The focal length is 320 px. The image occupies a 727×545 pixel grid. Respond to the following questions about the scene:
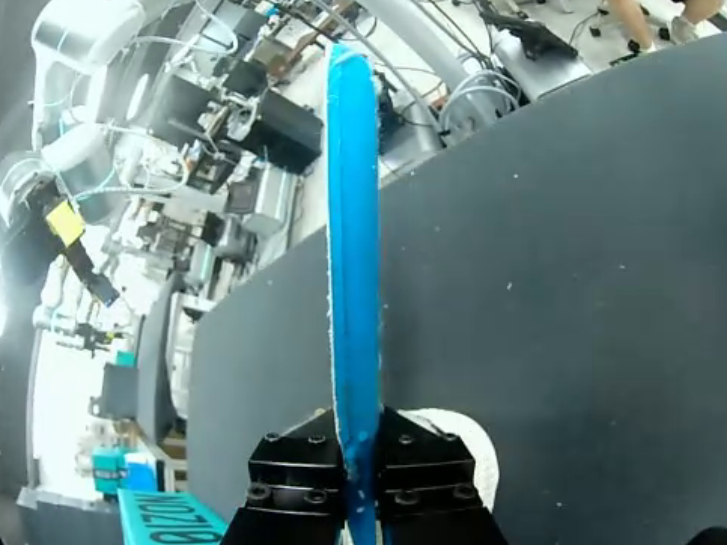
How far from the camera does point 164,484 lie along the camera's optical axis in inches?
33.50

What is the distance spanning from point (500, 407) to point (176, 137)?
258.1 cm

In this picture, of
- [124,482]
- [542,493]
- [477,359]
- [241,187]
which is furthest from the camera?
[241,187]

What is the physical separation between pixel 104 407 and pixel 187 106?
209.6 cm

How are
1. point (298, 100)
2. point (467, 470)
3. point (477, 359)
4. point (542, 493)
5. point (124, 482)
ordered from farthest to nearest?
point (298, 100)
point (124, 482)
point (477, 359)
point (542, 493)
point (467, 470)

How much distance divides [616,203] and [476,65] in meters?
1.021

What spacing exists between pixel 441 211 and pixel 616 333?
14.8 centimetres

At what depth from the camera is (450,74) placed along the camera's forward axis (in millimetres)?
814

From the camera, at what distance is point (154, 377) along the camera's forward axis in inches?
39.71

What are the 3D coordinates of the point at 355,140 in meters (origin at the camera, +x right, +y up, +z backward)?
(-0.002, 0.028, -0.063)

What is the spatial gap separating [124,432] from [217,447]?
524.9cm

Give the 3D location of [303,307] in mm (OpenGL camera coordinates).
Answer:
(-62, -36, -324)

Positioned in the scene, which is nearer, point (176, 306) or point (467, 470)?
point (467, 470)

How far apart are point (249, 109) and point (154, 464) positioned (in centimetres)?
224.7

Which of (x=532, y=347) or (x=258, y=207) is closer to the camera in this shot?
(x=532, y=347)

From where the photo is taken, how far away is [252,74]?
11.497 feet

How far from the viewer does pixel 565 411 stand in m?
0.126

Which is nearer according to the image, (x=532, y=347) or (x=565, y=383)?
(x=565, y=383)

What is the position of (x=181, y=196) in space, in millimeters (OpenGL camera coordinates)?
(-1276, 558, -1933)

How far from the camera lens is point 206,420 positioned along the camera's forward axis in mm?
455

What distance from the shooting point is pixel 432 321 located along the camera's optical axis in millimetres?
206

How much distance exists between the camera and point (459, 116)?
0.864 metres

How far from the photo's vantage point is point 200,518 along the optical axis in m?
0.322
